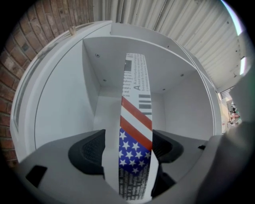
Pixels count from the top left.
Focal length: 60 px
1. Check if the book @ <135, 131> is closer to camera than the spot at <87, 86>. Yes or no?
yes
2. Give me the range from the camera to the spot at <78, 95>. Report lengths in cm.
The camera is 14.2 centimeters from the spot at <78, 95>.
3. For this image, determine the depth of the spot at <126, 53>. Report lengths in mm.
It's 141 millimeters away.
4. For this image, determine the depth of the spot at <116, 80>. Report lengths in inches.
10.3 inches or so.
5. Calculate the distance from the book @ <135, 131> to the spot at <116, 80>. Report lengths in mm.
That's roughly 251 millimeters.
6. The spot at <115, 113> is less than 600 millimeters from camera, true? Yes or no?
yes
